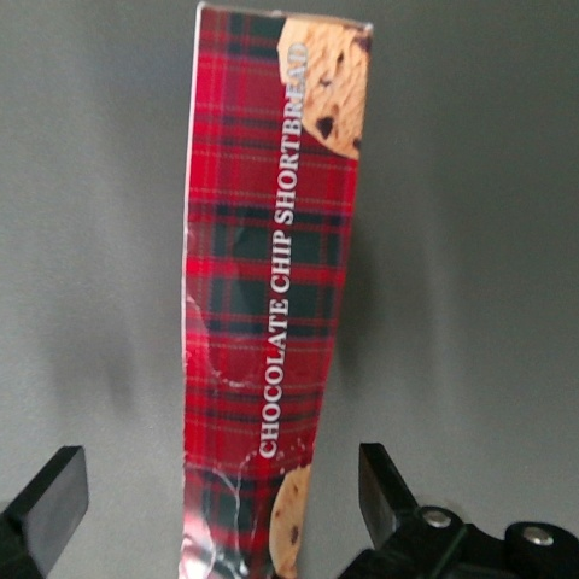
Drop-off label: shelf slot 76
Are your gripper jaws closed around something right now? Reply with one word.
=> No
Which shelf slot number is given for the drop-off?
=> The drop-off is shelf slot 76.
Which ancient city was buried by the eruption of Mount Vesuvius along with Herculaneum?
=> Pompeii was buried by the eruption of Mount Vesuvius in AD 79.
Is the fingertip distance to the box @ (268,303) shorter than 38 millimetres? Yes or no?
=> no
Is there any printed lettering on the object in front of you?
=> Yes, there is.
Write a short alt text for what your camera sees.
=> A red tartan box of chocolate chip shortbread lies on a plain grey surface between two dark gripper jaws.
